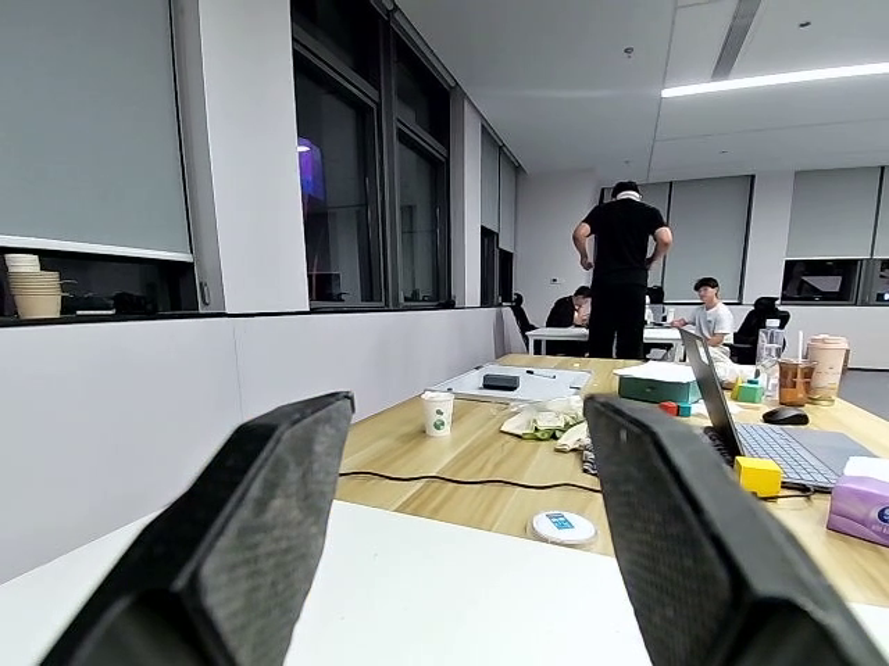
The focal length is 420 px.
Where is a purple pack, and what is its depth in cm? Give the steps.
Position in the image: (859, 502)
Edge pixels: (857, 537), (867, 478)
Size in the image = √((867 - 857)² + (537 - 478)²) = 60 px
Actual size ≈ 7.1 cm
Distance = focal length × actual size / size in the image = 420 × 7.1 / 60 = 49.7 cm
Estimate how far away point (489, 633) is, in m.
0.344
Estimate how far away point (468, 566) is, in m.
0.423
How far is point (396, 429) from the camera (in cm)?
88.3
